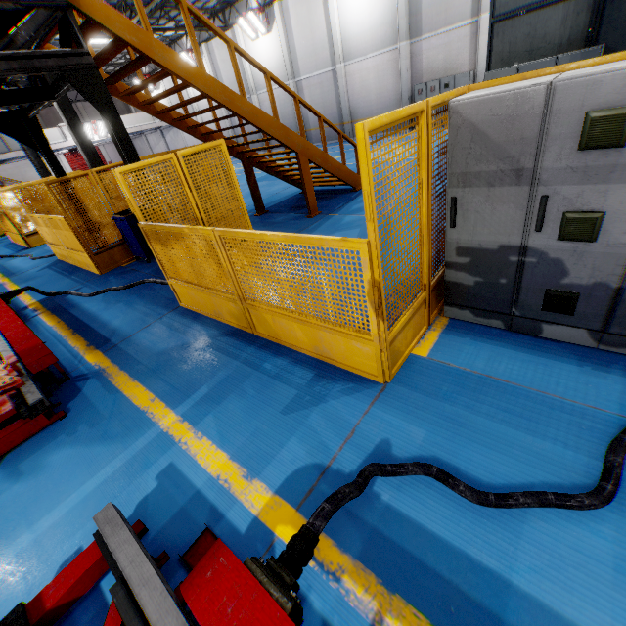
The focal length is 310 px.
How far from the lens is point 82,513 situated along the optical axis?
2633 millimetres

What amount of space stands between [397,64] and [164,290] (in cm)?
1866

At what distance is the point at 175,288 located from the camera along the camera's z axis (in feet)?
17.3

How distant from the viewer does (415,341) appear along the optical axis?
11.2 feet

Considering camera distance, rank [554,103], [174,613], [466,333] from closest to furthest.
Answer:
[174,613], [554,103], [466,333]

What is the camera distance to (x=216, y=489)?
2.56 m

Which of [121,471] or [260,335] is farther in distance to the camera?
[260,335]

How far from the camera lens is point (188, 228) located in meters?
3.83

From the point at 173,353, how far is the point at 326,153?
6549 mm

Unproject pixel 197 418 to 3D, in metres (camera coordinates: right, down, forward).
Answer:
(-1.20, 1.09, 3.25)

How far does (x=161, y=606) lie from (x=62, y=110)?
14766mm

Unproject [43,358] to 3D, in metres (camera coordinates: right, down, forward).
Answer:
(-3.21, 0.54, 3.73)

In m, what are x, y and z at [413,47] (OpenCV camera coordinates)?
(5.22, -13.83, 16.30)

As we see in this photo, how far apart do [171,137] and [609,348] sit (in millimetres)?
40130

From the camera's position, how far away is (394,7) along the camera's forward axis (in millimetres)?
15875

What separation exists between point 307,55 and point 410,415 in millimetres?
24265

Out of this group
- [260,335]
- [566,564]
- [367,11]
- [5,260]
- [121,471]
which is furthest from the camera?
[367,11]

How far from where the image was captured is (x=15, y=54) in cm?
358

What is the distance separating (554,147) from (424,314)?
1.81 metres

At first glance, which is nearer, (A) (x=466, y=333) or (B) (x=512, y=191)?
(B) (x=512, y=191)

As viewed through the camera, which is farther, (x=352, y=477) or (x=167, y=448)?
(x=167, y=448)

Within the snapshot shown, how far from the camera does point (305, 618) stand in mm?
1798

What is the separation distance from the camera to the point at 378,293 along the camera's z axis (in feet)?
8.32
